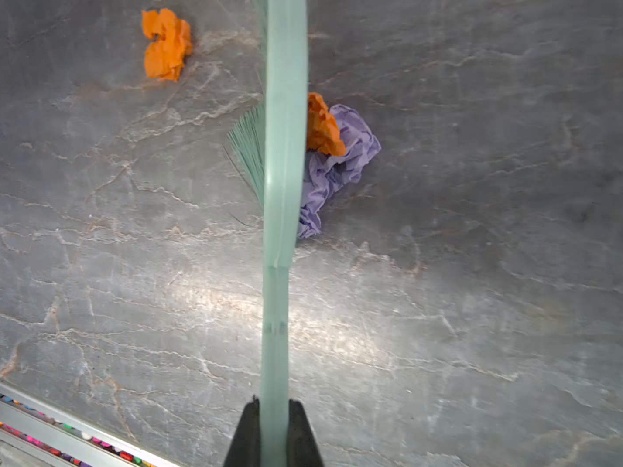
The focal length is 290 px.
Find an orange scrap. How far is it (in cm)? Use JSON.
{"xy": [166, 53], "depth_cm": 17.6}
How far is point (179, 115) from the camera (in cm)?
19.1
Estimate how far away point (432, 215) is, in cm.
16.7
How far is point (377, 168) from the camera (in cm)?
16.9
